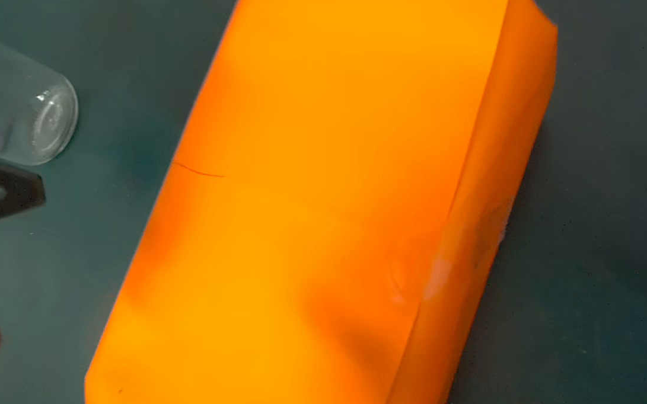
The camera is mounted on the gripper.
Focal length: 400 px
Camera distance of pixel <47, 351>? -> 30.5 centimeters
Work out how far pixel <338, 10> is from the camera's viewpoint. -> 16.9 centimeters
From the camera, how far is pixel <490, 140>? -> 13.5 centimeters
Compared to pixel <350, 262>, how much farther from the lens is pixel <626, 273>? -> 3.1 centimeters
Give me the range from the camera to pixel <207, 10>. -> 32.8 centimeters
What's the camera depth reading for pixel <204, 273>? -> 16.5 centimeters
